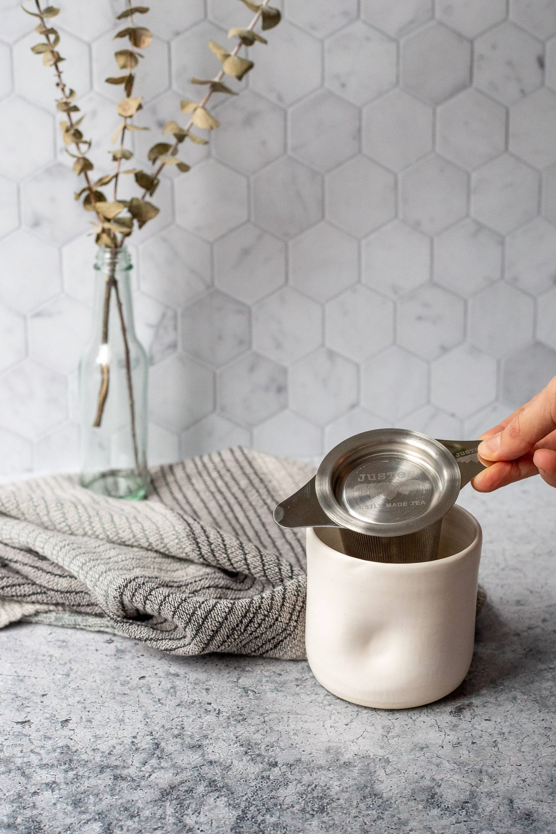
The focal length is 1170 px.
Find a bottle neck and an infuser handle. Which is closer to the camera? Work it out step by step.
Bottle neck: at (112, 294), depth: about 92.7 cm
Infuser handle: at (302, 509), depth: about 63.1 cm
Depths: 63.1 < 92.7
Closer: infuser handle
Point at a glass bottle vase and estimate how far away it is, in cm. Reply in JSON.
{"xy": [114, 386], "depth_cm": 92.4}
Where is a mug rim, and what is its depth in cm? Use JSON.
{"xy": [415, 564], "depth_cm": 60.7}
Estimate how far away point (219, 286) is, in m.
1.016
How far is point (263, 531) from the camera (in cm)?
83.0
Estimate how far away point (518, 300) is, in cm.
105.7
